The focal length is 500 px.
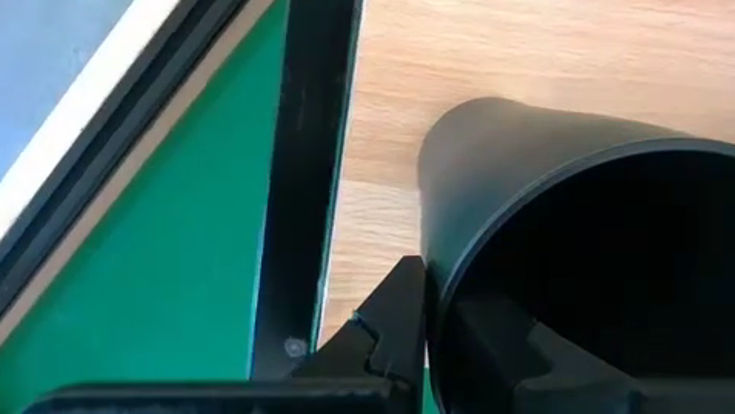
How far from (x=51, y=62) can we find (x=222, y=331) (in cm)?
111.2

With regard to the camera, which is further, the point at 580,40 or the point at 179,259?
the point at 179,259

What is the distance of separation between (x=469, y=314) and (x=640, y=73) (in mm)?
204

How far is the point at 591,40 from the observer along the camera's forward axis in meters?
0.224

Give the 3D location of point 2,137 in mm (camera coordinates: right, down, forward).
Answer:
(-855, -163, 1176)

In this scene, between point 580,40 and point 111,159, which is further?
point 111,159

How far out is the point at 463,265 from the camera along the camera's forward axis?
84 millimetres

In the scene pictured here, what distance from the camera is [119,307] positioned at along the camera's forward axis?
0.318 metres

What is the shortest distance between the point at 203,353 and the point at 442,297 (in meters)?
0.278

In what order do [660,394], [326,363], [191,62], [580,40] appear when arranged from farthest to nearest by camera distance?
[191,62] → [580,40] → [326,363] → [660,394]

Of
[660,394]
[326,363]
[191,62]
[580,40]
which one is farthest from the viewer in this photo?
[191,62]

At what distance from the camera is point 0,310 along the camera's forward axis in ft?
0.990

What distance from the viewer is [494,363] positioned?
63 mm

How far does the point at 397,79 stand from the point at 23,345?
11.21 inches

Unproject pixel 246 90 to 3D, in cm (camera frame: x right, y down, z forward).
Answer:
(-7.0, -6.8, 29.1)

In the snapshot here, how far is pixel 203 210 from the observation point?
308 millimetres

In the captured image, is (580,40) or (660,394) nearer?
(660,394)

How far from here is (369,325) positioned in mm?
73

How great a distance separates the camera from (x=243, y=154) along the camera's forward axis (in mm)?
300

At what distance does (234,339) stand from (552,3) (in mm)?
266

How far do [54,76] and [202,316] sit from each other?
109.3 cm

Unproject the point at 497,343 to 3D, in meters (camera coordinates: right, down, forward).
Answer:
(0.018, 0.018, 0.067)

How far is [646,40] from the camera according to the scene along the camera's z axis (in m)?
0.224
